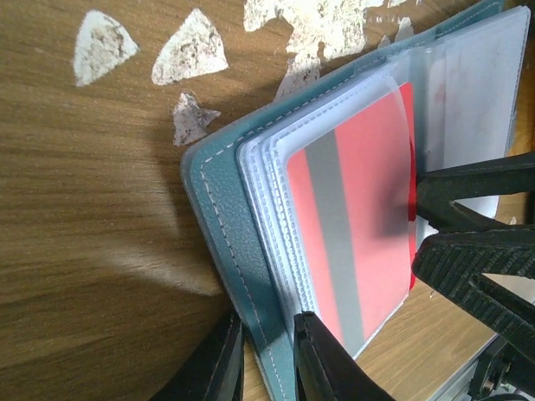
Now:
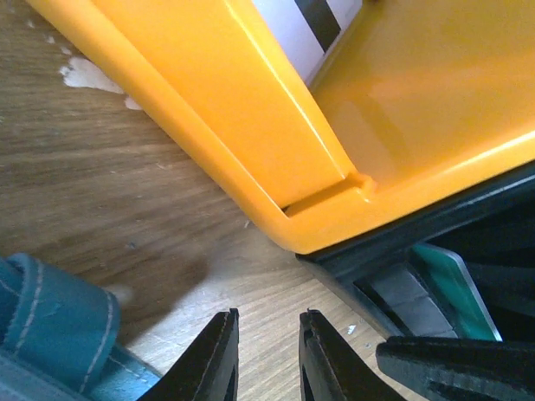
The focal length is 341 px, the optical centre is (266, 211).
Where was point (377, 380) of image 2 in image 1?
on the gripper
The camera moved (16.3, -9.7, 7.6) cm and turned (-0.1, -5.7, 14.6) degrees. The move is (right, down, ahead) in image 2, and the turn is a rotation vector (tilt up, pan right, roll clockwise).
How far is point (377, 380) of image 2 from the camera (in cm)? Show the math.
Same point in image 1: it moves with the camera, so can't triangulate
Depth ≈ 5.8 cm
